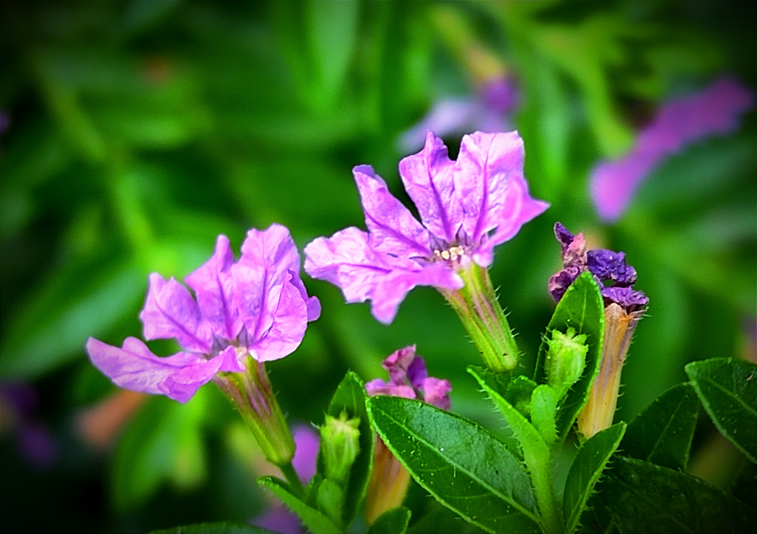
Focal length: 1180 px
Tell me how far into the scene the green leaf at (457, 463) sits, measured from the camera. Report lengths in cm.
5.6
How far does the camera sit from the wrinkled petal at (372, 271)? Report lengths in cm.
5.6
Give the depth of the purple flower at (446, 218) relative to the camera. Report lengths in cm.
5.9
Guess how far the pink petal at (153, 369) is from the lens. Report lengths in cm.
5.8
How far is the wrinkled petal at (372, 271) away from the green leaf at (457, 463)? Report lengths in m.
0.010
